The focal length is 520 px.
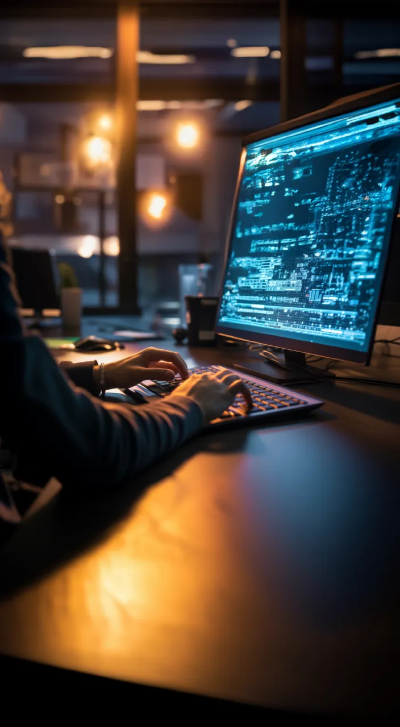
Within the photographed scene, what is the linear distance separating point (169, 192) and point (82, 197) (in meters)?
1.21

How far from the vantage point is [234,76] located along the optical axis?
5.71 meters

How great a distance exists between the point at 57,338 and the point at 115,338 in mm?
233

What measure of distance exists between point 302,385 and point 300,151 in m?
0.47

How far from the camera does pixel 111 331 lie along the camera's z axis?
2236 millimetres

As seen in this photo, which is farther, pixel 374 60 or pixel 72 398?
pixel 374 60

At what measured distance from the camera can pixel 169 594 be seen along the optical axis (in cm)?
36

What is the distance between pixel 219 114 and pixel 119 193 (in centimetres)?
404

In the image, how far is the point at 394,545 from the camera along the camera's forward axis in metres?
0.42

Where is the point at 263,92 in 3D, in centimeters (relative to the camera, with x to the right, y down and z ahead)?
(66, -282, 539)

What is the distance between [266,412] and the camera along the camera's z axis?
78 centimetres

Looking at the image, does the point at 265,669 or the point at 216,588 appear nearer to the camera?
the point at 265,669

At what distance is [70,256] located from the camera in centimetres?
643

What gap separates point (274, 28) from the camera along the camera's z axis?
177 inches

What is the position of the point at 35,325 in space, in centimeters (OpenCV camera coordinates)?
(-74, -17, 233)

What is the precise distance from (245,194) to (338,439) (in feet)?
2.35

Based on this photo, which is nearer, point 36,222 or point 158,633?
point 158,633

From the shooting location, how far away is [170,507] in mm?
493

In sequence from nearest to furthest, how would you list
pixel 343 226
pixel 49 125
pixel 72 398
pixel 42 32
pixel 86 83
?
1. pixel 72 398
2. pixel 343 226
3. pixel 42 32
4. pixel 86 83
5. pixel 49 125

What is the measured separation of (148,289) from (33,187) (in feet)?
5.82

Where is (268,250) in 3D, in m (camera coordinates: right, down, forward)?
(0.15, -0.24, 1.11)

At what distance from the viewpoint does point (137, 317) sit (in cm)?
337

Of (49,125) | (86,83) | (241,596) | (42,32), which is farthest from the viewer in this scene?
(49,125)
